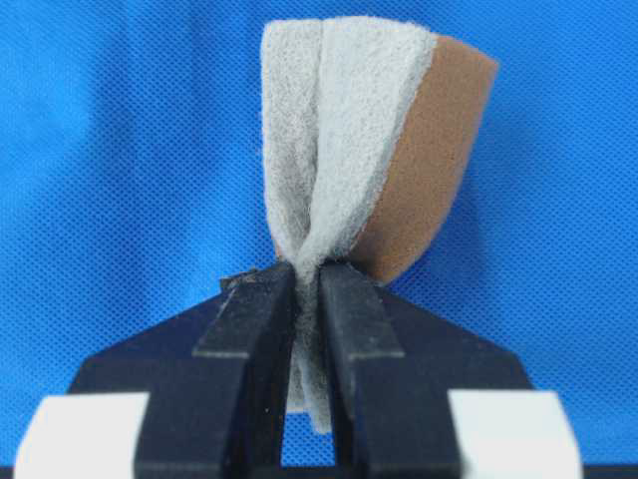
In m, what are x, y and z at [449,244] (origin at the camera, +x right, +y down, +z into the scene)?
(0.036, -0.001, 0.175)

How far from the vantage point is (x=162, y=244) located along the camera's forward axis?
6.90 inches

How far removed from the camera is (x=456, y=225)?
17.6 cm

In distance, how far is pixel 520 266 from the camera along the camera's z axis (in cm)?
17.3

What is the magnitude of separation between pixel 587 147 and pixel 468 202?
1.40 inches

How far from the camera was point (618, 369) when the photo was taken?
16.8cm

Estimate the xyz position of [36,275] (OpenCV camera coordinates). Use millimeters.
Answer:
(-76, 7, 176)

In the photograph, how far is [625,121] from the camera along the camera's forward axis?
17.6 cm

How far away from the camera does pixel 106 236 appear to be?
0.176m

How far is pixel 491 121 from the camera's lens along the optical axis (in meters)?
0.178

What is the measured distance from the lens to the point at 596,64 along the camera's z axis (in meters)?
0.178

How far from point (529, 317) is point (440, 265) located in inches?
1.06

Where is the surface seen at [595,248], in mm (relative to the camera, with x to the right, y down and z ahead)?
(75, 0, 172)

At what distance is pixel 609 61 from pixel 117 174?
0.456ft

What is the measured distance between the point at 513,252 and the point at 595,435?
5.1cm

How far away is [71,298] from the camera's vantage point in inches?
6.87

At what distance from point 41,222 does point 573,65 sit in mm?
153
